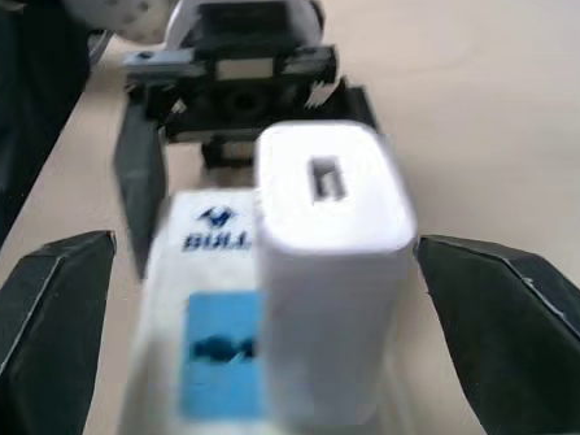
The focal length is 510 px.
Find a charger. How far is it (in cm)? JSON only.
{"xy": [328, 262], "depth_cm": 7.9}
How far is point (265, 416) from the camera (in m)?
0.103
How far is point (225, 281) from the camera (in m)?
0.131
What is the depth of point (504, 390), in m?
0.075
